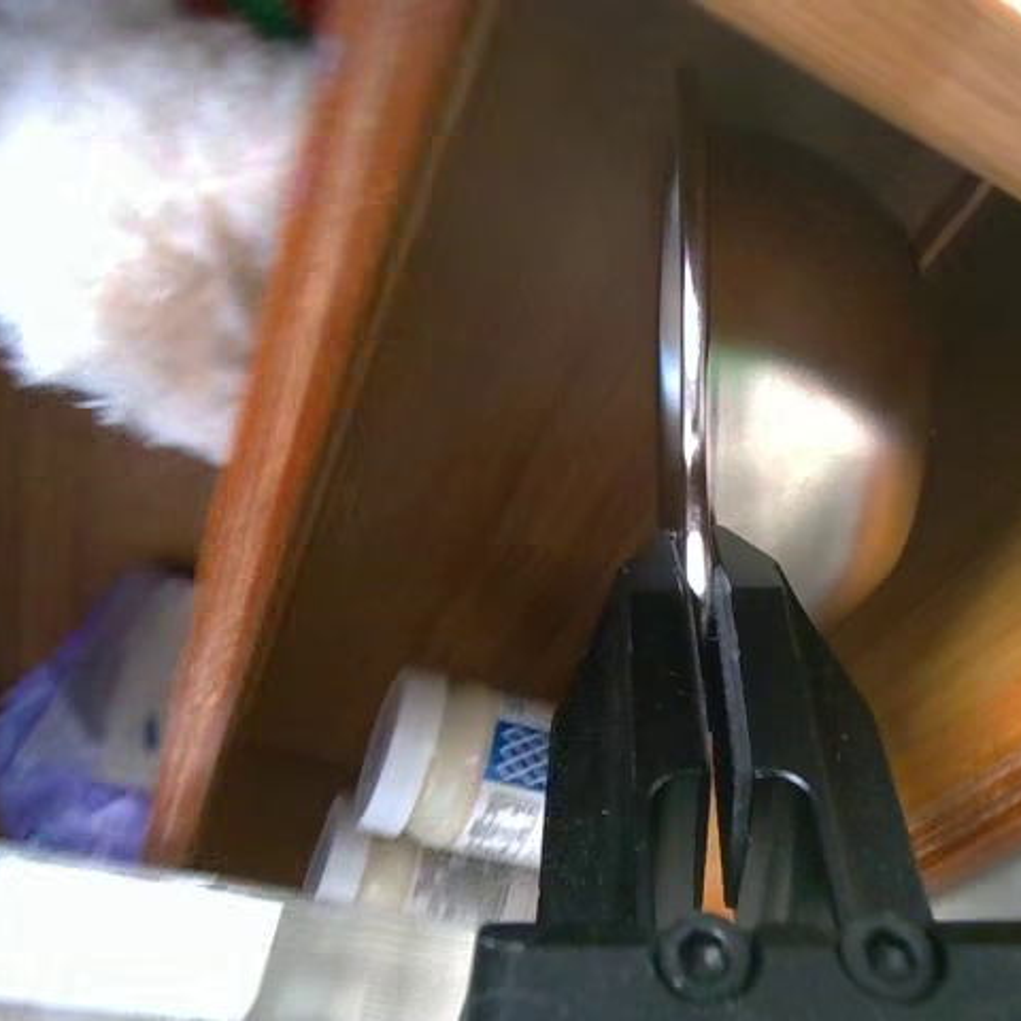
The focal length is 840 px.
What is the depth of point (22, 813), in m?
0.299
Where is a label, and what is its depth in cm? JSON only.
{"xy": [505, 824], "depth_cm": 28.2}
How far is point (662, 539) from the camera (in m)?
0.102
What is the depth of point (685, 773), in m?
0.073
